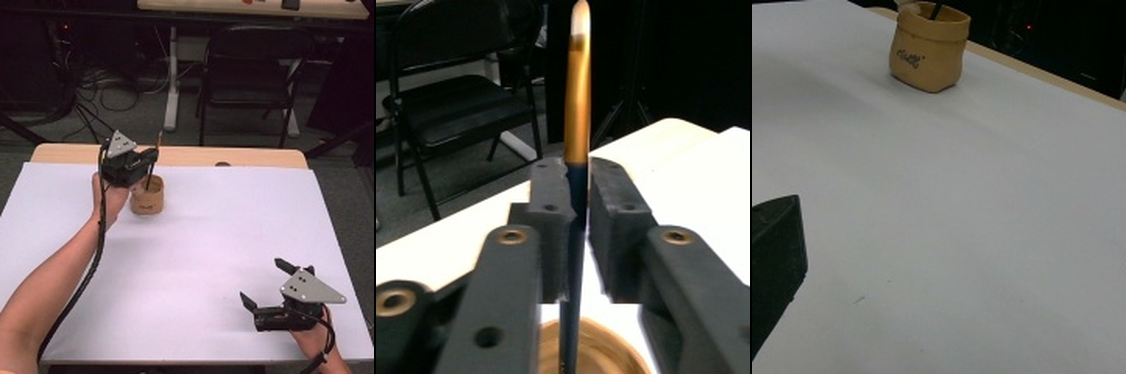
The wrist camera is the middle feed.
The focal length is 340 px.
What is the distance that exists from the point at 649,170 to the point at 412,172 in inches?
53.49

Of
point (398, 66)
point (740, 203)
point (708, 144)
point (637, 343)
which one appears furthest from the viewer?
point (398, 66)

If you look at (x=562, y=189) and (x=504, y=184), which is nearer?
(x=562, y=189)

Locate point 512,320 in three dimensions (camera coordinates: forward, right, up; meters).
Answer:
(0.051, -0.008, -0.020)

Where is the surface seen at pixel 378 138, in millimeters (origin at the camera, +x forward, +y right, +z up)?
(1750, -983, 261)

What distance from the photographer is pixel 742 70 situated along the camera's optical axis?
3.410 ft

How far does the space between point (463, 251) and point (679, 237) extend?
10.71 inches

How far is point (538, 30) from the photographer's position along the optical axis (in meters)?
1.047

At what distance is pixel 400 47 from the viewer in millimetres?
762

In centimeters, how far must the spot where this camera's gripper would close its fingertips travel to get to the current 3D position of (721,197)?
29.5

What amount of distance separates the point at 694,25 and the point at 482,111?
76.3 centimetres

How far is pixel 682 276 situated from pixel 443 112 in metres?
1.060

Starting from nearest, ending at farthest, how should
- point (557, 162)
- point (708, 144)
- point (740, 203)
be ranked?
point (557, 162), point (740, 203), point (708, 144)

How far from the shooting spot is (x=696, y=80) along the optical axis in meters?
1.191

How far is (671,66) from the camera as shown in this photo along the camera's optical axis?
50.09 inches

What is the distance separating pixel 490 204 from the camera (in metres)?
0.374

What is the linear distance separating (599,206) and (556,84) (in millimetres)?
1463

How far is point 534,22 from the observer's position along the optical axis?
3.294 ft

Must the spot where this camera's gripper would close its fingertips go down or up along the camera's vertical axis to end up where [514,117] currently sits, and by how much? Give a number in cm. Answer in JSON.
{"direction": "up", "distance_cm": 22.4}

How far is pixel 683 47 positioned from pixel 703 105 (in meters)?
0.217

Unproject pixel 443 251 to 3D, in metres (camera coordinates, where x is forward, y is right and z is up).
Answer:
(0.313, -0.112, -0.061)

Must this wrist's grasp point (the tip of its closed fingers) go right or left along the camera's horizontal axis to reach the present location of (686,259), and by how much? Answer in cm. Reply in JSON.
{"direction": "right", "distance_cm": 1.8}

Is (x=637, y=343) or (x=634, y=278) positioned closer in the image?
(x=634, y=278)

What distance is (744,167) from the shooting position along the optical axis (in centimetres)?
40.9

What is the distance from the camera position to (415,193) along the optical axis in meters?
1.405

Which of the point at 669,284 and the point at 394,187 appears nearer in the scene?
the point at 669,284

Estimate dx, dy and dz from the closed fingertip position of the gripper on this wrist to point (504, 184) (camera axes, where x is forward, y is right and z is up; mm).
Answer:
(1329, -258, 17)
